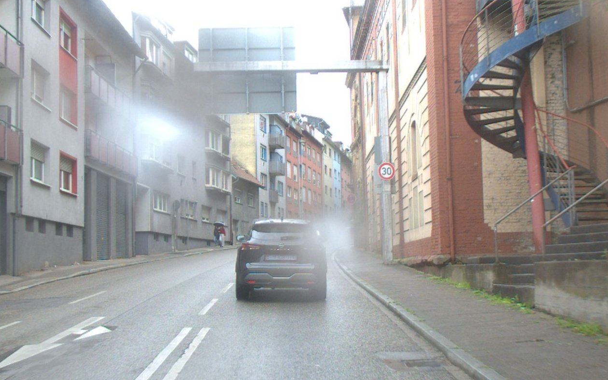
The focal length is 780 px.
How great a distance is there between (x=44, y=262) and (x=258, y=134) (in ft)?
159

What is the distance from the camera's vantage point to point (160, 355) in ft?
31.0

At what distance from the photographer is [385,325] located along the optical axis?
12.7 m

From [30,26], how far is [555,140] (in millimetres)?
18083

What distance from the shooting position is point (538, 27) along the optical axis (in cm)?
1644

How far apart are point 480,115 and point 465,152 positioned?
2.03 m

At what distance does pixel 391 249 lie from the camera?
101 feet

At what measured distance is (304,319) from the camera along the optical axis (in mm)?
13408

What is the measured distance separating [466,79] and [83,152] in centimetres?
1947

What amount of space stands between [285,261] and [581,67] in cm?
957

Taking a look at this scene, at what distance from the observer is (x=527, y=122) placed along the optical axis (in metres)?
17.5

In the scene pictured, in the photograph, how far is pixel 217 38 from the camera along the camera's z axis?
2821 centimetres

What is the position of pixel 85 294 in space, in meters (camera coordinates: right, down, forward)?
(-5.44, 2.47, 19.42)

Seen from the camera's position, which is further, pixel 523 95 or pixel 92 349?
pixel 523 95

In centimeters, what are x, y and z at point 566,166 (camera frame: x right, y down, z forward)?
(542, -46, 1618)

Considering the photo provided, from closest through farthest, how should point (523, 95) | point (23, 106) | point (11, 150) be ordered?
point (523, 95)
point (11, 150)
point (23, 106)

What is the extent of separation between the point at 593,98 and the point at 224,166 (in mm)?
47546

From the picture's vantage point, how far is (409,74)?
81.6 ft

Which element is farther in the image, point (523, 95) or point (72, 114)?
point (72, 114)

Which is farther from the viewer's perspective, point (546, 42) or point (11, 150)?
point (11, 150)

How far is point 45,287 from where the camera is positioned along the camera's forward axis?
2286 cm

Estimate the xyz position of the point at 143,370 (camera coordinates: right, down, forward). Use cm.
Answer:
(-177, 189, 855)

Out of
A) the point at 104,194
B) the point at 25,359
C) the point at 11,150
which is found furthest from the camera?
the point at 104,194
